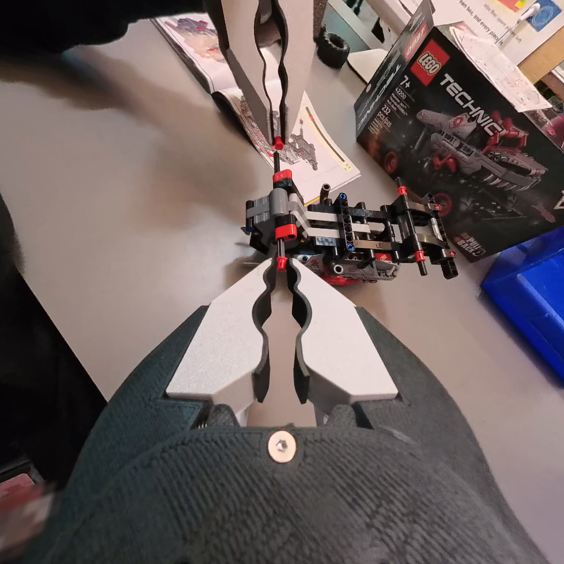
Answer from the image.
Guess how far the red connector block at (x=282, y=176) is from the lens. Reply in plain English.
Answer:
17.5 cm from the camera.
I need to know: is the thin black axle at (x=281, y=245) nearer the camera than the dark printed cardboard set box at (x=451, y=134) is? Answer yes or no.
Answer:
Yes.
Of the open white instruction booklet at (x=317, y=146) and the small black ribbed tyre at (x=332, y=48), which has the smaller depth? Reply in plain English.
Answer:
I'd say the open white instruction booklet.
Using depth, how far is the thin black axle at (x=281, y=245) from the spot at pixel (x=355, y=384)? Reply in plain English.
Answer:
The distance is about 11.0 cm.
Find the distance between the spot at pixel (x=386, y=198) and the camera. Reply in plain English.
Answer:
The spot at pixel (x=386, y=198) sits about 34.9 cm away.
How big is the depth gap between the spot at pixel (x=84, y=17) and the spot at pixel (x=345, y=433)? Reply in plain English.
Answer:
The spot at pixel (x=84, y=17) is farther by 16.3 cm.
